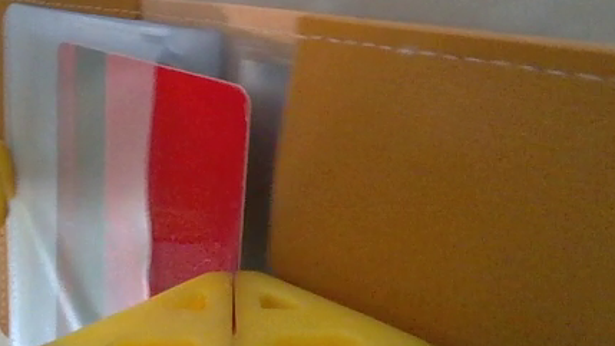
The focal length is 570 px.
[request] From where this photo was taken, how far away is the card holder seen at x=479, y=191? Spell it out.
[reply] three inches
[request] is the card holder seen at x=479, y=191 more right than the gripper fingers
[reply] yes
